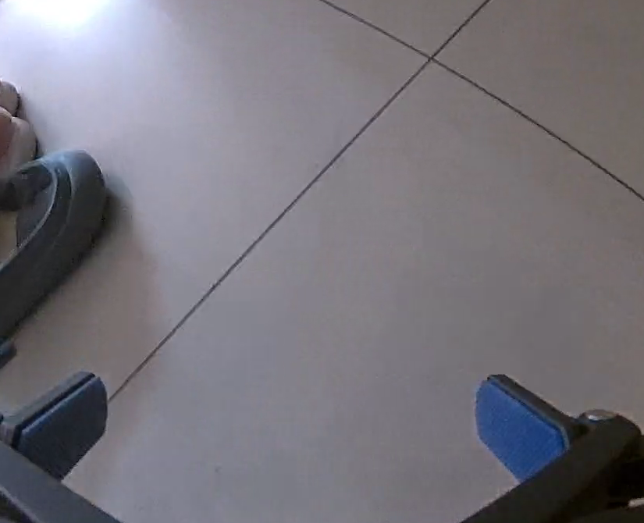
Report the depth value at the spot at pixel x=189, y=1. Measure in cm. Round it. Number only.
43
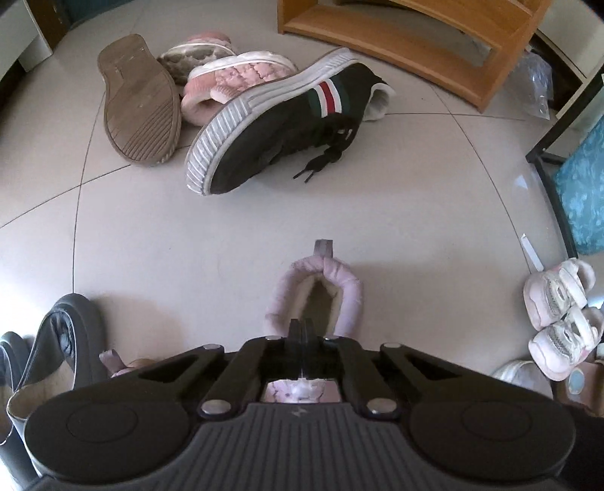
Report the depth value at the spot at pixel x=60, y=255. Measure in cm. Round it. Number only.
27
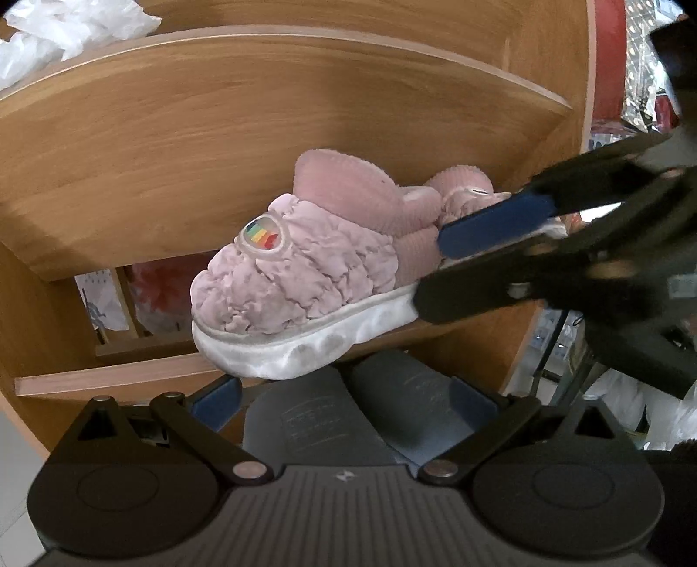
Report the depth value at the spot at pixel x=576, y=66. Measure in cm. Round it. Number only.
15
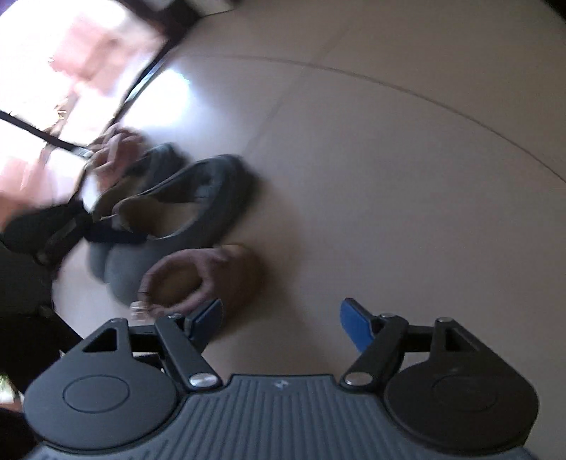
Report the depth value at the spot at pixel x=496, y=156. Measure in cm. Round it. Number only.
20
